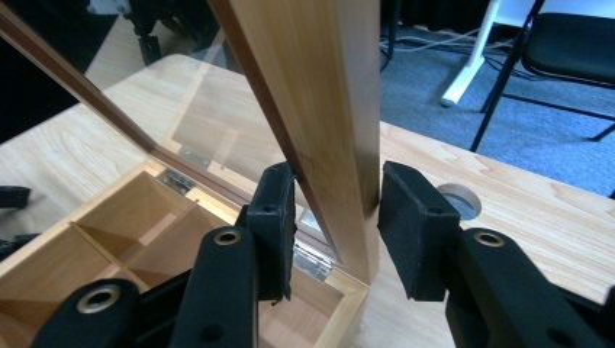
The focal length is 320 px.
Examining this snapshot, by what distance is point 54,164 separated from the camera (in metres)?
0.40

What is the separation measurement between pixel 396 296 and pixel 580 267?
16.8 centimetres

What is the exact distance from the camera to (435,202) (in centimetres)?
7.8

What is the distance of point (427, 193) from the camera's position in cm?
8.2

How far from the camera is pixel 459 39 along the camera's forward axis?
5.670ft

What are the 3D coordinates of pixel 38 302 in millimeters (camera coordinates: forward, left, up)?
(245, 210, -101)

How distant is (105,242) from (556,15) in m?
1.35

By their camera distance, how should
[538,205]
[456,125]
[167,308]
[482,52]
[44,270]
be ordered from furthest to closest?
[482,52], [456,125], [538,205], [44,270], [167,308]

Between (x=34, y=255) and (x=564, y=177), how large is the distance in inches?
54.87

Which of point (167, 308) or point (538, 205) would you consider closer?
point (167, 308)

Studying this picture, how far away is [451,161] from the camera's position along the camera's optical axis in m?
0.37

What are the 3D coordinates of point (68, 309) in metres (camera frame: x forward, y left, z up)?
(0.051, 0.039, -0.022)

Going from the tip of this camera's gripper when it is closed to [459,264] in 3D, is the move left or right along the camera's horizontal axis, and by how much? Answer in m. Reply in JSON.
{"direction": "right", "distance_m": 0.025}

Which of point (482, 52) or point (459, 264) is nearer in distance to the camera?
point (459, 264)

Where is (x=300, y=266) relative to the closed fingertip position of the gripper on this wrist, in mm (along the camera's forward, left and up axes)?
(104, 13, -57)

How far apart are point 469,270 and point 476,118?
146.0 cm

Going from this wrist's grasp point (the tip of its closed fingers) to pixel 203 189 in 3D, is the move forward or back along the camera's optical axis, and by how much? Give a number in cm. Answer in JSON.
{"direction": "forward", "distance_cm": 14.8}

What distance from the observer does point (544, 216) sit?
12.39 inches

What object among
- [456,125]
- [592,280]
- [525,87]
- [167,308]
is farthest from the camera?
[525,87]

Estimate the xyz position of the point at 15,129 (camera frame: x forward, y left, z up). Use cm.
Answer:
(98.1, 91.3, 13.7)

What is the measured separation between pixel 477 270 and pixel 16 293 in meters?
0.31

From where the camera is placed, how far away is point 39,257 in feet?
0.77

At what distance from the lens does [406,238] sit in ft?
0.27

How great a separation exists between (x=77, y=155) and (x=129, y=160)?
0.08 metres

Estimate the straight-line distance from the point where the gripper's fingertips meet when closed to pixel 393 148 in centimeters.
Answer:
29.9

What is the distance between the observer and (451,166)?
1.204 feet

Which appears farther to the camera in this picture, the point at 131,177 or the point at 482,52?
the point at 482,52
